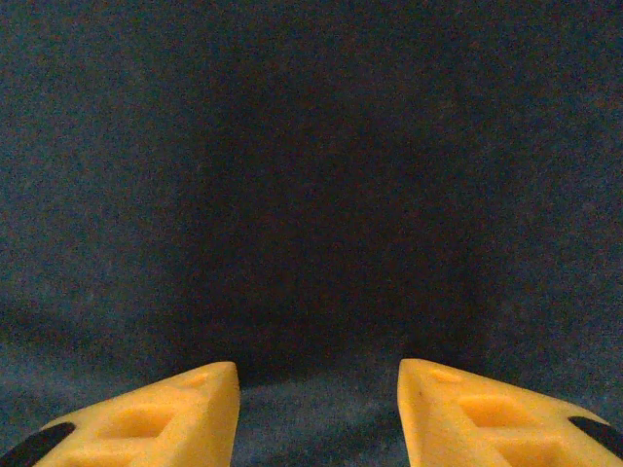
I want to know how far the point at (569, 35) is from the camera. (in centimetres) 7.9
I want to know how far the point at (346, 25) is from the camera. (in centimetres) 8.1
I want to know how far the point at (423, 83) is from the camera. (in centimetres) 8.2
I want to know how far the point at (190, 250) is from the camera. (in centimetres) 9.2
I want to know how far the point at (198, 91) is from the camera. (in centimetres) 8.6
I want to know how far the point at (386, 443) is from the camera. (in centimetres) 9.9
